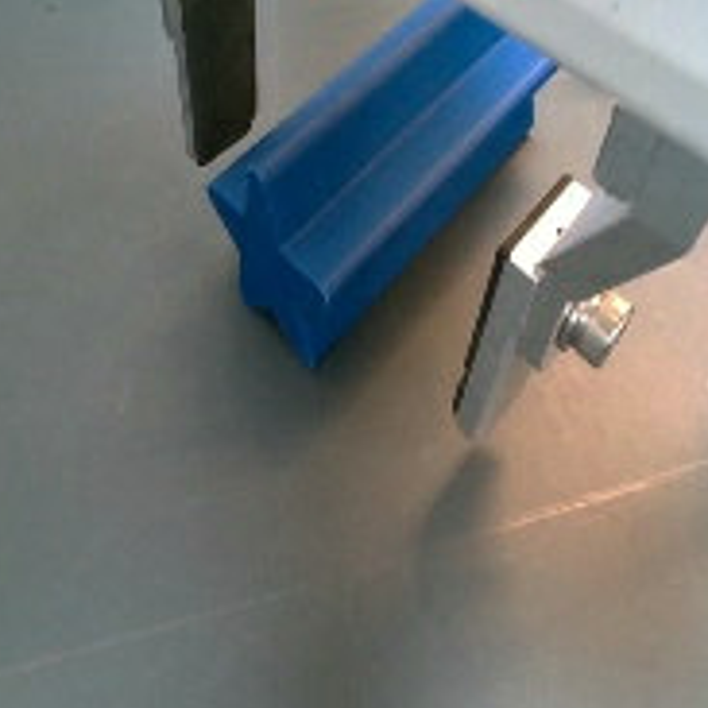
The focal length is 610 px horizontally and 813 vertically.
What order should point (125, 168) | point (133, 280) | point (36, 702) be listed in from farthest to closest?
1. point (125, 168)
2. point (133, 280)
3. point (36, 702)

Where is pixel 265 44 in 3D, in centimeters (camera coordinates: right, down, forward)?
(-3.4, -8.9, 23.0)

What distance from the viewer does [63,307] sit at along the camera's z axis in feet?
0.551

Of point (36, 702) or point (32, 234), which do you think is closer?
point (36, 702)

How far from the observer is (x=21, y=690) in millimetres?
119

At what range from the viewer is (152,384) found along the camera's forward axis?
0.155 meters

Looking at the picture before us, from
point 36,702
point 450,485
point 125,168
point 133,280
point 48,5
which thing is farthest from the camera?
point 48,5

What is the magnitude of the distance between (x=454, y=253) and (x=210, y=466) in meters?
0.083

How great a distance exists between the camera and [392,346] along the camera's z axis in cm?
16.2

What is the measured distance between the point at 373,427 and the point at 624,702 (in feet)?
0.221

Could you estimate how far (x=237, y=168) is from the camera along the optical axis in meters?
0.152

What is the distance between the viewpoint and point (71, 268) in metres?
0.175

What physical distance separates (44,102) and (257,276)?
0.122m

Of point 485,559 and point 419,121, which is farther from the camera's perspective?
point 419,121

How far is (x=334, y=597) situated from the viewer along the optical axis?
129mm

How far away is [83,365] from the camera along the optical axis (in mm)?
158

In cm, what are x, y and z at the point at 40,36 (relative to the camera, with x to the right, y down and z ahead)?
(-12.8, -9.7, 23.7)

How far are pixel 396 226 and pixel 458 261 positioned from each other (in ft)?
0.121

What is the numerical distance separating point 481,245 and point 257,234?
0.228 feet

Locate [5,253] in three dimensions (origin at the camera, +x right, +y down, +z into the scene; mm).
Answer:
(-108, -24, 179)

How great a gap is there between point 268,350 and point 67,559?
2.47 inches

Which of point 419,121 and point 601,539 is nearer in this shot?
point 601,539

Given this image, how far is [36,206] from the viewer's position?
188mm
